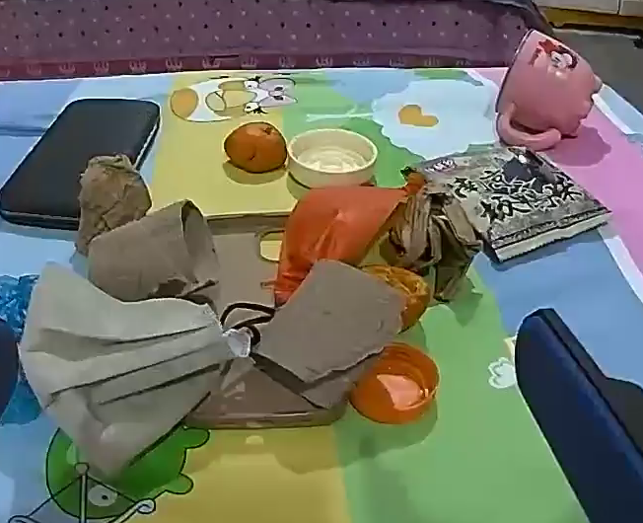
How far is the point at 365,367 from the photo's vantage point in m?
0.25

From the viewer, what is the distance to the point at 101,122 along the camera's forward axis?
1.422 ft

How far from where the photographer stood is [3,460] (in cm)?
22.6

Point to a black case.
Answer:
(80,163)

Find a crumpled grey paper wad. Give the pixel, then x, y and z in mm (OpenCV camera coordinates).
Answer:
(120, 368), at (-75, 43, 221)

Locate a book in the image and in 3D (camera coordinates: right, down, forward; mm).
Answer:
(518,197), at (125, -37, 374)

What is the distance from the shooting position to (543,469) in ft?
0.79

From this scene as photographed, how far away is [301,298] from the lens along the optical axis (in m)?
0.27

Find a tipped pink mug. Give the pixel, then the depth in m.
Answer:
(542, 99), 0.452 m

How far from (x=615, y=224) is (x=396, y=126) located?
0.19 m

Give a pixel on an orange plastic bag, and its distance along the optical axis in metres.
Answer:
(336,227), 0.302 metres

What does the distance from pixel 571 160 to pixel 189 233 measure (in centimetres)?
30.6

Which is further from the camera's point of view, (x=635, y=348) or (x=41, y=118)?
(x=41, y=118)

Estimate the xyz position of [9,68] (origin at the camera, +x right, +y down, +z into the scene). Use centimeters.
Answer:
(-65.7, -38.9, 111.6)

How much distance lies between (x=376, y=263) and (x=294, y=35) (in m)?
0.94

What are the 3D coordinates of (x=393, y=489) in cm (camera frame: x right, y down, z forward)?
(3.0, 9.3, 23.4)

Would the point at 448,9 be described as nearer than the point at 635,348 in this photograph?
No

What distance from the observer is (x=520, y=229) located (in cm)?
35.4

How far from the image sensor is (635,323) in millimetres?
309

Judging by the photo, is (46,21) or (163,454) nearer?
(163,454)

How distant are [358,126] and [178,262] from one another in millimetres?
248

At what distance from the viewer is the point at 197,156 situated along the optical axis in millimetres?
433

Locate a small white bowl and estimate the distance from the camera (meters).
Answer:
(331,157), 0.424 meters
